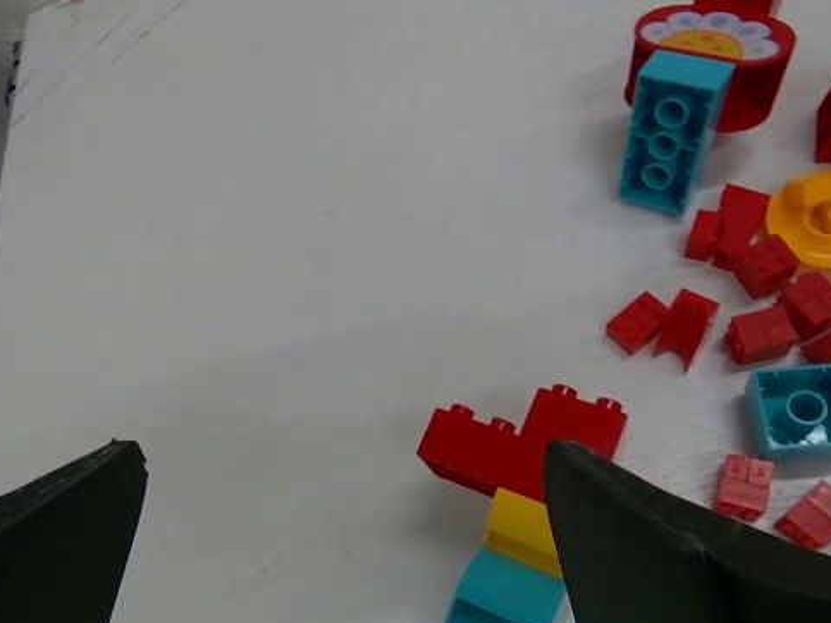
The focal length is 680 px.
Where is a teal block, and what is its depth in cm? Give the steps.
Location: (682, 86)
Opposite edges: (646, 205), (691, 55)
Apparent span = √((691 − 646)² + (205 − 55)²) = 157 px
Actual span ≈ 6.5 cm
Distance = focal length × actual span ÷ apparent span = 680 × 6.5 ÷ 157 = 28.2 cm
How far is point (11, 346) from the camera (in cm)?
41.9
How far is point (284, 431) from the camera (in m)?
0.333
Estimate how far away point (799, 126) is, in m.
0.307
